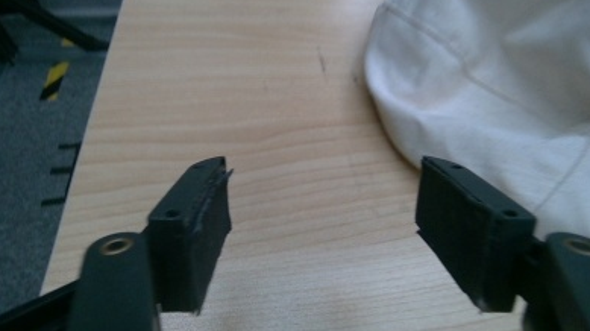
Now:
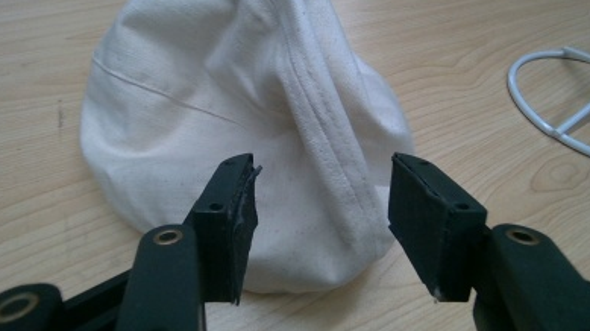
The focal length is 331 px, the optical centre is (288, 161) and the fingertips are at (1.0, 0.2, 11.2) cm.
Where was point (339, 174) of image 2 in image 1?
out of view
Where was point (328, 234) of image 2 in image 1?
out of view
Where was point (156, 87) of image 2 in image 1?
[460, 50]
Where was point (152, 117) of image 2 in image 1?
[444, 79]
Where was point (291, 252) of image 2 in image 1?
out of view
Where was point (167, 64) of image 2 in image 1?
[473, 30]
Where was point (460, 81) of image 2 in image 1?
out of view
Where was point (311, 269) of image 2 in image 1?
out of view
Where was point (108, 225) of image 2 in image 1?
[390, 171]
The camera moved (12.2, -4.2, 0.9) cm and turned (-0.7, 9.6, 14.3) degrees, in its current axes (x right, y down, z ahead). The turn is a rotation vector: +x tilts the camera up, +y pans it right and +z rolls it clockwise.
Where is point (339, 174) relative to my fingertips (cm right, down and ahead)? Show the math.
In image 1: out of view, so can't triangulate
Depth by eye ~ 12.2 cm
Right of the camera = (x - centre x) * depth / focal length = (339 - 288) * 12.2 / 331 = 1.9 cm
Down from the camera = (y - centre y) * depth / focal length = (174 - 161) * 12.2 / 331 = 0.5 cm
Offset = (right, down, depth) - fingertips = (1.9, 0.5, 12.2) - (1.0, 0.2, 11.2) = (0.9, 0.3, 1.0) cm
Between the fingers? maybe
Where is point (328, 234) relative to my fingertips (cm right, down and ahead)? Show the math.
In image 1: out of view, so can't triangulate
Depth by eye ~ 13.4 cm
Right of the camera = (x - centre x) * depth / focal length = (328 - 288) * 13.4 / 331 = 1.6 cm
Down from the camera = (y - centre y) * depth / focal length = (234 - 161) * 13.4 / 331 = 3.0 cm
Offset = (right, down, depth) - fingertips = (1.6, 3.0, 13.4) - (1.0, 0.2, 11.2) = (0.6, 2.8, 2.2) cm
Between the fingers? no
